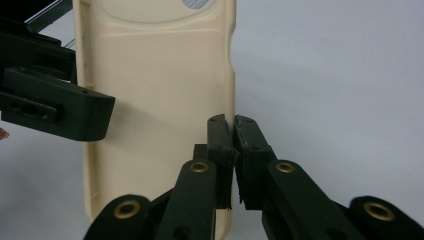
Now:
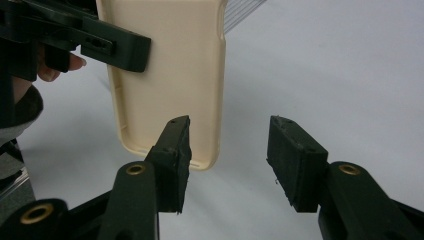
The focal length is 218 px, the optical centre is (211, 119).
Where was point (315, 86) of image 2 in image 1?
[272, 75]
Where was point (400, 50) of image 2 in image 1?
[343, 34]
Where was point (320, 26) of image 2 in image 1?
[269, 17]
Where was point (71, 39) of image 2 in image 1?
moved
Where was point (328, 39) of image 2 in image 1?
[278, 28]
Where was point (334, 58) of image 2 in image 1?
[286, 46]
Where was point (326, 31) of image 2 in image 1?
[275, 21]
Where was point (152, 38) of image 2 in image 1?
moved
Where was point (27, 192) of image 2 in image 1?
out of view
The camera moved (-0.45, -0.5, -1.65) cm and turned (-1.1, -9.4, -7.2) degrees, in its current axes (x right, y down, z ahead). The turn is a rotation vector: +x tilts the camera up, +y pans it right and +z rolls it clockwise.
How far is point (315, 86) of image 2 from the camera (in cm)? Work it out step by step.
In image 1: (272, 75)
Lens distortion: small
With the camera's turn undone = (272, 75) rotated by (1.1, 9.4, 7.2) degrees = (319, 79)
Shift in y = 79 - 86 = -7 px, too small to triangulate
Depth by eye ~ 22.8 cm
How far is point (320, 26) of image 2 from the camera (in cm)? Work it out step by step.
In image 1: (269, 17)
Lens distortion: small
With the camera's turn undone = (269, 17) rotated by (1.1, 9.4, 7.2) degrees = (324, 16)
Shift in y = 16 - 26 = -10 px
Pixels from centre = 16 - 119 = -103 px
Depth = (focal length * move down - pixels from centre * move ahead) / shift = (218 * (-0.5) - (-103) * (-1.65)) / (-10) = (-109 - 169.95) / (-10) = -278.95 / (-10) = 27.9 cm
